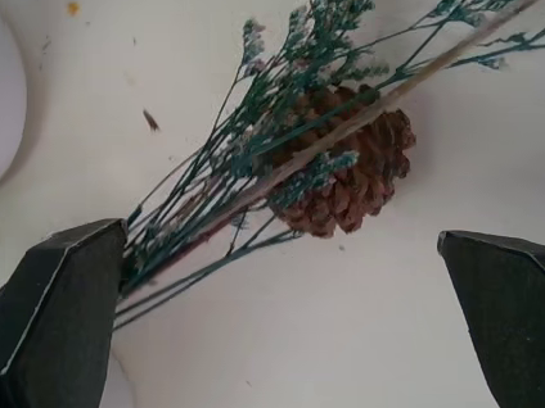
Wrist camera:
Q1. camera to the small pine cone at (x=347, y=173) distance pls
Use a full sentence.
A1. The estimated depth of the small pine cone at (x=347, y=173) from the camera is 12.8 centimetres.

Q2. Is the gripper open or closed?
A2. It is open.

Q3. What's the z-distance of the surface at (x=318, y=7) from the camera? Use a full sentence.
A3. In camera coordinates, the surface at (x=318, y=7) has a depth of 14.7 centimetres.

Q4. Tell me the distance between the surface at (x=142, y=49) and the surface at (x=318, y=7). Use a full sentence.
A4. Taking depth into account, the surface at (x=142, y=49) and the surface at (x=318, y=7) are 7.1 centimetres apart.

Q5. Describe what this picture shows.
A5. A pine cone lies on a white surface beneath dried green sprigs and a thin stick, with the dark fingers of a gripper on either side of the view.

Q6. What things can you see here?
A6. A brown pine cone, a bunch of dried green stems, a thin brown stick, parts of white rounded objects at the left edge, and two dark gripper fingers.

